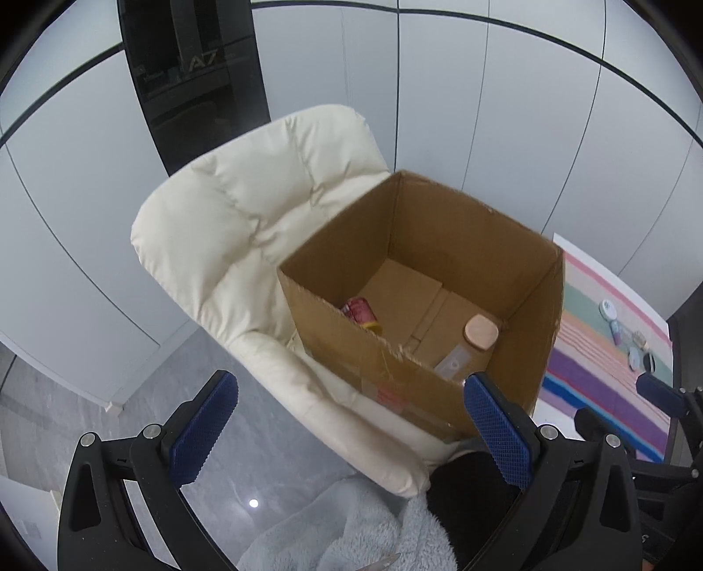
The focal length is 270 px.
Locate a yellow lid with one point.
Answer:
(375, 329)

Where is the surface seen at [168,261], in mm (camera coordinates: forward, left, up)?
(301, 243, 48)

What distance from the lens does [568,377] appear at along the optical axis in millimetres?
360

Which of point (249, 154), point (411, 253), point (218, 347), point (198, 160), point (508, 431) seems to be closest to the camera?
point (508, 431)

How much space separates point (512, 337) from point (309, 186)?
0.459 m

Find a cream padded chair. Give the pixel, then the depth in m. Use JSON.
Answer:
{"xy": [246, 229], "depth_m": 0.411}

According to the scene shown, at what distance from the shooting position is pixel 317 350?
396 mm

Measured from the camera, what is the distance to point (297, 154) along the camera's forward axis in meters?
0.443

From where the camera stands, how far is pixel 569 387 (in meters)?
0.349

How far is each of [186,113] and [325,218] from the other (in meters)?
0.524

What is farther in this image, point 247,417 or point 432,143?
point 432,143

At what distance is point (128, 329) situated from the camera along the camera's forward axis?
693mm

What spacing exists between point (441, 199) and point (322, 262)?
216 mm

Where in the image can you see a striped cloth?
[606,351]

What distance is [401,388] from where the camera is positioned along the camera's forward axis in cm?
28.9

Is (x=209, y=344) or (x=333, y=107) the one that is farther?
(x=209, y=344)

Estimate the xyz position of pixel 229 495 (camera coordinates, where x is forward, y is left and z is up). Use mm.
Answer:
(624, 382, -630)

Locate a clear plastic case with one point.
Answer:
(457,363)

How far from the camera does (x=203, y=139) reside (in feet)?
1.978

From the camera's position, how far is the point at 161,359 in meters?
0.875

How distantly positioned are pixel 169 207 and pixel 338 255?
257 mm

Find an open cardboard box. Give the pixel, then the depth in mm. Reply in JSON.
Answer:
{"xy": [462, 237], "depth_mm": 417}
